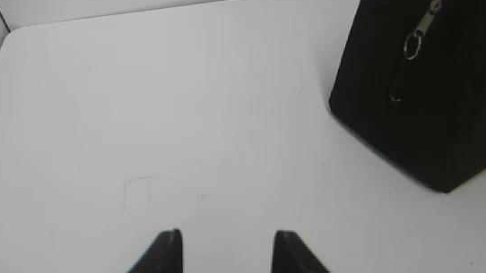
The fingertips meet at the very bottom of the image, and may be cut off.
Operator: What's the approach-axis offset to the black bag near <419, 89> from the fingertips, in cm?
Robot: 27.2
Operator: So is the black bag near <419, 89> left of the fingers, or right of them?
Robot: right
